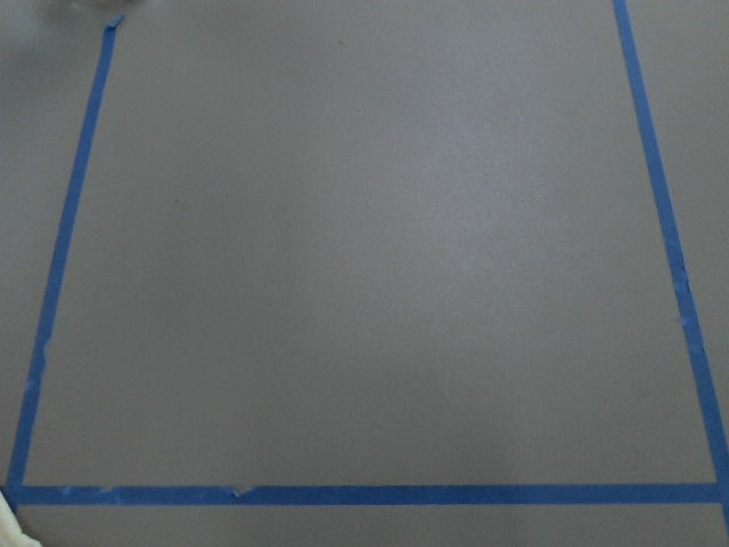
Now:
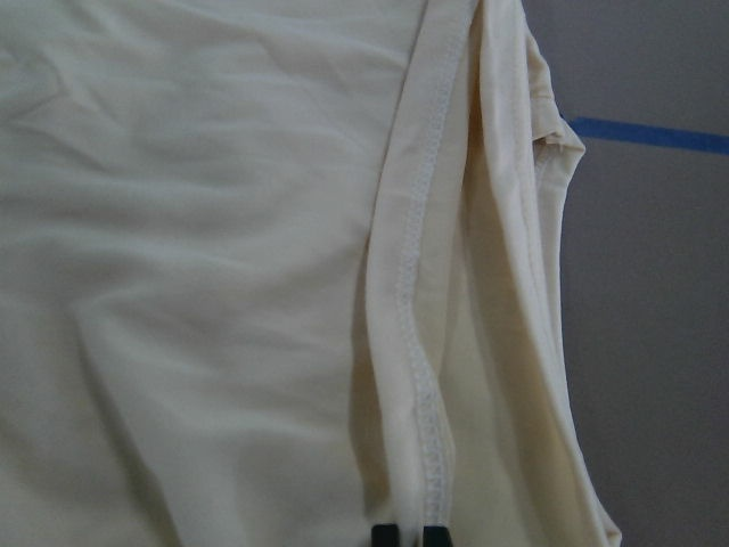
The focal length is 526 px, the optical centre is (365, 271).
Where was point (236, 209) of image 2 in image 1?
out of view
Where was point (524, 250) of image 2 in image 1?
out of view
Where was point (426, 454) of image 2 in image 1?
out of view
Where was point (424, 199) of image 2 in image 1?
out of view
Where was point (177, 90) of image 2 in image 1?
out of view
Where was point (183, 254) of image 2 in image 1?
out of view
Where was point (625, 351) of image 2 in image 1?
out of view
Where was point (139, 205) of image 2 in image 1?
out of view
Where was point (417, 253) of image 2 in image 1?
out of view
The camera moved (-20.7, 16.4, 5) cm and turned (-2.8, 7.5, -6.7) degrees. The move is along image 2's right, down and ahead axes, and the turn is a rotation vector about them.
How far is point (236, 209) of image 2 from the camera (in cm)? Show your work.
Match in image 1: out of view, so can't triangulate
Estimated depth ~ 19.3 cm
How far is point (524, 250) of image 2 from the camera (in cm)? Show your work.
Match in image 1: out of view, so can't triangulate
Estimated depth ~ 19.6 cm
